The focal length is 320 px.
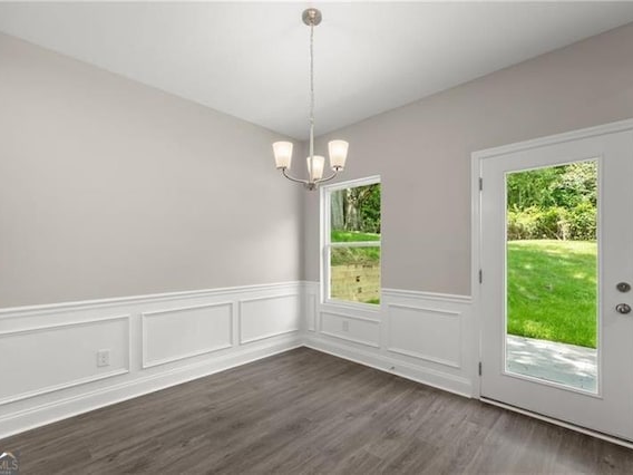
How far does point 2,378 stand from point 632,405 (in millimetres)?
4197

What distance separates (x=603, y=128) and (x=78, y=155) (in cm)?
383

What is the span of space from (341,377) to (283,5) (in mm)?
3136

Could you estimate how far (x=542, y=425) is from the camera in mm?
2392

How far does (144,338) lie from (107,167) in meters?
1.51

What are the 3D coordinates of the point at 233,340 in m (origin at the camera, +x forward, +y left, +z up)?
(3.50, 0.92, -1.13)

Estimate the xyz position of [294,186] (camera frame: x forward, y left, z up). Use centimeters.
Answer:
(425, 29, 67)

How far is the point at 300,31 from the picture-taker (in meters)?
2.23

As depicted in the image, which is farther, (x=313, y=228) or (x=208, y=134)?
(x=313, y=228)

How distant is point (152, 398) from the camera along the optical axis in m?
2.74

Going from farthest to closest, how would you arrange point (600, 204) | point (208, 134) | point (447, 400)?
point (208, 134)
point (447, 400)
point (600, 204)

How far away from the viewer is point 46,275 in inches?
91.8

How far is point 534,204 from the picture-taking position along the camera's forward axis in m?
2.56

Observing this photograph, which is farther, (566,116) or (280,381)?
(280,381)

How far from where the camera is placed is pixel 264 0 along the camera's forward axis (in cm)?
195

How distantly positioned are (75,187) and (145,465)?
2039 mm

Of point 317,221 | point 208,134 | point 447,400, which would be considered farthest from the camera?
point 317,221

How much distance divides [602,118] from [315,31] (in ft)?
6.73

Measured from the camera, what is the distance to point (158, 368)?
292 centimetres

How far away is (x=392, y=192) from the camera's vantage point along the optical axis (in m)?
3.43

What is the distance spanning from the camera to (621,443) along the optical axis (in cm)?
216

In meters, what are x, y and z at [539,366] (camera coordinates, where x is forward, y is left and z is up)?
(2.52, -1.71, -0.99)

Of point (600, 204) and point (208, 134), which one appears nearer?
point (600, 204)
